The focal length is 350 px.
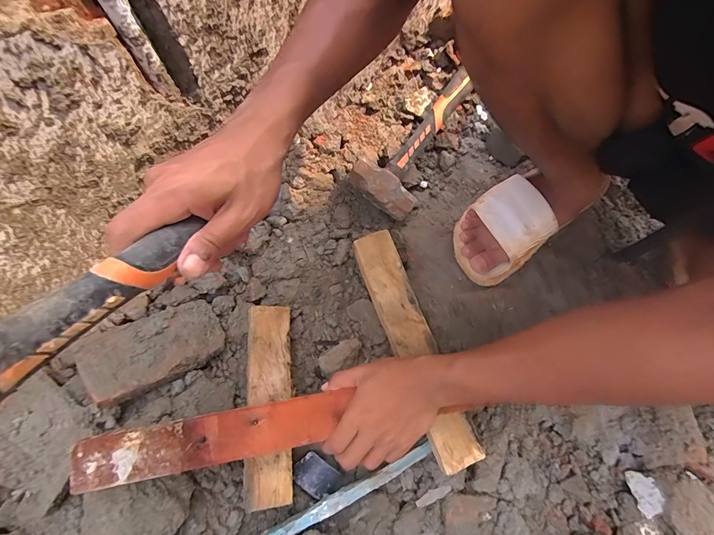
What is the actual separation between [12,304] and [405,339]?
0.472 meters

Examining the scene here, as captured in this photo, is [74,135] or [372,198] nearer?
[74,135]

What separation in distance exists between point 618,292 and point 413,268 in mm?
328

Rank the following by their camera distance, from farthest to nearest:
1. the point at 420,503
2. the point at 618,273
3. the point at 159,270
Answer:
the point at 618,273, the point at 420,503, the point at 159,270

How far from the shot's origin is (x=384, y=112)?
2.019ft

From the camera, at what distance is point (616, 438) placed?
1.587 feet

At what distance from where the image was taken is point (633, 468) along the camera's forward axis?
1.583 feet

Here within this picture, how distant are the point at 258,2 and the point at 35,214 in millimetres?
328

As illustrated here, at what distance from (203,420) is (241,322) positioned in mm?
164

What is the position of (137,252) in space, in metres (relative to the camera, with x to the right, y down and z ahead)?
(-0.128, -0.009, 0.207)

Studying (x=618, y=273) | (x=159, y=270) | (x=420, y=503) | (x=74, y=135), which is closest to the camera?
(x=159, y=270)

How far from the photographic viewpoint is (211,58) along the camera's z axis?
0.392 metres

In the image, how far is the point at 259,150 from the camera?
0.253 meters

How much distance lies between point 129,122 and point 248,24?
0.558 feet

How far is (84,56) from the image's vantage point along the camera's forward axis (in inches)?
12.19

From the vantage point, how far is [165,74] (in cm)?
37.8

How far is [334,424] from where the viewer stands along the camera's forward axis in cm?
40.0

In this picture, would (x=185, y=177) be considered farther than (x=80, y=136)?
No

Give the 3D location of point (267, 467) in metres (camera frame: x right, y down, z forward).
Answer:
(-0.111, 0.249, 0.440)

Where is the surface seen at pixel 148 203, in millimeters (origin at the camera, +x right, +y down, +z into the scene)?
(-127, -39, 215)

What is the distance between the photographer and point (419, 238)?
0.557 meters

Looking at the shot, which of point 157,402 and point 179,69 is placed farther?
point 157,402

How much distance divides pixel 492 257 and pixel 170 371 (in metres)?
0.463
